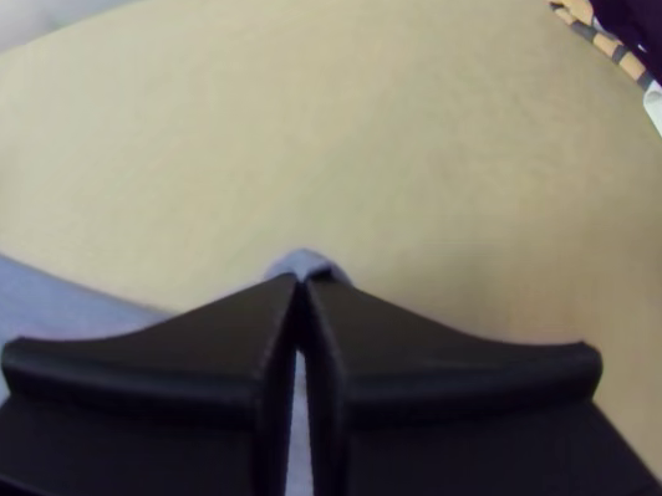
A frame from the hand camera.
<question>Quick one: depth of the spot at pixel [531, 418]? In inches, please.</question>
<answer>Approx. 1.7 inches</answer>
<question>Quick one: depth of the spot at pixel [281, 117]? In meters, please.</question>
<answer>Approx. 0.271 meters</answer>
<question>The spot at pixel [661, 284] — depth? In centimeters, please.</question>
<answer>Approx. 16.4 centimeters</answer>
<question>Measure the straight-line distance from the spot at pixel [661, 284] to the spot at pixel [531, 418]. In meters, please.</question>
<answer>Approx. 0.184 meters</answer>
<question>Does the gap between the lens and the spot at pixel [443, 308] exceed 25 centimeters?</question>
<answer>No</answer>
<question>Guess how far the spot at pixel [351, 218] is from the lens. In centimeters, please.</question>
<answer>Approx. 23.2 centimeters</answer>
